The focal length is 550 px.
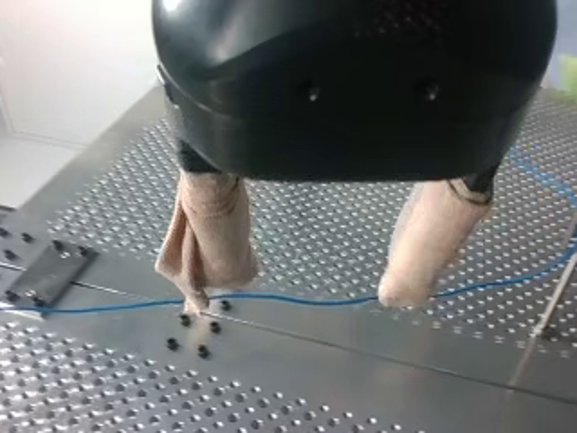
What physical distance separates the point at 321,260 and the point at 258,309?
0.102 meters

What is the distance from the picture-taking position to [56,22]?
1.721 meters

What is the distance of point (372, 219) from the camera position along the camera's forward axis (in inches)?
26.50

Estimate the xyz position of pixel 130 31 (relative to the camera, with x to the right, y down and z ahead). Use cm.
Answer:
(-47.0, -55.1, 166.2)

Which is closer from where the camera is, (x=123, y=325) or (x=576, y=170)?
(x=123, y=325)

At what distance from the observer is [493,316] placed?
551 mm

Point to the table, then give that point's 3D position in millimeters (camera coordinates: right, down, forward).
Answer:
(356, 224), at (82, 10, 663)

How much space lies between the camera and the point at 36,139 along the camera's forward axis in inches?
80.45

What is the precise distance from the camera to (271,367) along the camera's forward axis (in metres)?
0.488

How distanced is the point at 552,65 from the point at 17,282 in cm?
100.3

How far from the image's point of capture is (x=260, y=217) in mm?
664

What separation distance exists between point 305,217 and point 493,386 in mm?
289

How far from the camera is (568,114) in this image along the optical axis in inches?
36.84

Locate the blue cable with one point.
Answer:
(103, 307)

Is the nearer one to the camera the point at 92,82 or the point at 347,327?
the point at 347,327

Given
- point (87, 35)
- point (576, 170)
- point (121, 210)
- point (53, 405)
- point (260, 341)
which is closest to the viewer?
point (53, 405)

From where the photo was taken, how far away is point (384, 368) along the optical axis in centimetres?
49.3

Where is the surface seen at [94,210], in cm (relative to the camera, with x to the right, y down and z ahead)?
(-23.1, -0.7, 65.8)

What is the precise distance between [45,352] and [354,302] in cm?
29.3
